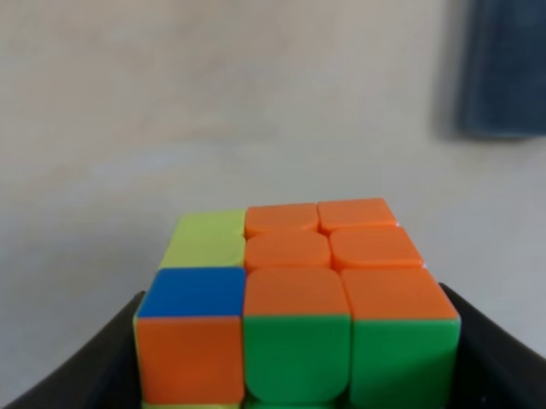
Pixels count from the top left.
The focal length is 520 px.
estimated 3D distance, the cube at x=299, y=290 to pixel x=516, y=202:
22.7 centimeters.
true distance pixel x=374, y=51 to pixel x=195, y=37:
9.5 centimeters.
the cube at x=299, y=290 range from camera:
9.2 centimeters.
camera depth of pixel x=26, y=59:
28.6 centimeters.
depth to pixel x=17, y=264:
29.8 centimeters.
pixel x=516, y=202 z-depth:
28.1 centimeters.
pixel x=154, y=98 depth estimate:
28.4 centimeters.
